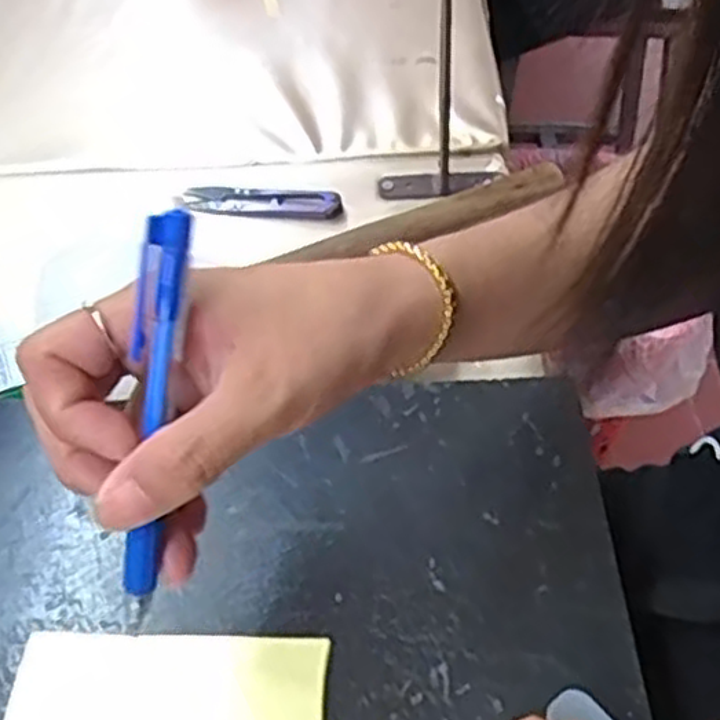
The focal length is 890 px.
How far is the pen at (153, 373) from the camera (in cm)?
25.8
